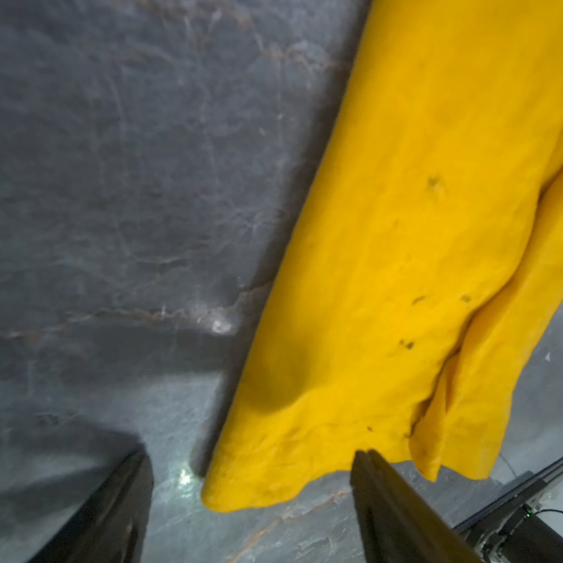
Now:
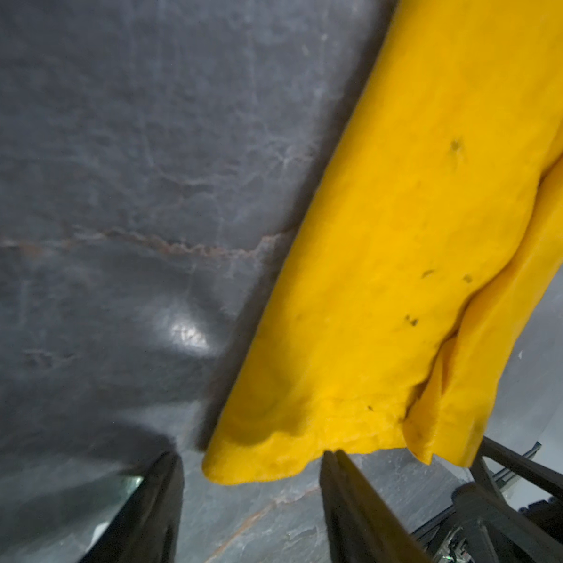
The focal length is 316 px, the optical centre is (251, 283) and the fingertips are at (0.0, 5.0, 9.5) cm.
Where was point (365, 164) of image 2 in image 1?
[331, 219]
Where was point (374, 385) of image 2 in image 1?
[372, 408]
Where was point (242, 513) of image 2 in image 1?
[249, 529]
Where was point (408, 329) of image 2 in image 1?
[404, 352]
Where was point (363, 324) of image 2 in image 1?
[348, 356]
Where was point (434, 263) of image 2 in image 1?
[425, 290]
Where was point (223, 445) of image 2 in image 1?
[218, 476]
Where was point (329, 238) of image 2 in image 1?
[302, 290]
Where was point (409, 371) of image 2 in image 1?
[410, 390]
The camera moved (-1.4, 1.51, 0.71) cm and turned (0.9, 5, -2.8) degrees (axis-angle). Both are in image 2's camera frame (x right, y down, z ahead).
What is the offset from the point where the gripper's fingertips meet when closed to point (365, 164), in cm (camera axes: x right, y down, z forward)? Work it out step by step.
In image 1: (331, 219)
Lens distortion: small
Without the rotation = (331, 219) rotated by (-0.9, -5, 2.8) degrees = (305, 229)
Parallax in y = 229 - 164 = 65 px
Pixels from centre = 229 - 283 = -54 px
Depth = (focal length * move down - pixels from centre * move ahead) / parallax = (316 * 1.51 - (-54) * 0.71) / 65 = (477.16 - (-38.34)) / 65 = 515.5 / 65 = 7.9 cm
Right of the camera: about 2.8 cm
Down from the camera: about -2.8 cm
From the fingertips = (right, down, depth) - fingertips = (2.8, -2.8, 7.9) - (0.0, 5.0, 9.5) = (2.8, -7.8, -1.6) cm
Between the fingers? no
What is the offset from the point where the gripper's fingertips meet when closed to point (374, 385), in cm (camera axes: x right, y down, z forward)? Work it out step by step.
In image 1: (372, 408)
Lens distortion: small
Without the rotation = (372, 408) rotated by (-0.9, -5, 2.8) degrees = (336, 415)
Parallax in x = 336 - 374 = -38 px
Pixels from centre = 336 - 251 = 85 px
Depth = (focal length * move right - pixels from centre * move ahead) / parallax = (316 * (-1.4) - 85 * 0.71) / (-38) = (-442.4 - 60.35) / (-38) = -502.75 / (-38) = 13.2 cm
Right of the camera: about 5.1 cm
Down from the camera: about 4.0 cm
From the fingertips = (right, down, depth) - fingertips = (5.1, 4.0, 13.2) - (0.0, 5.0, 9.5) = (5.1, -1.0, 3.7) cm
Between the fingers? no
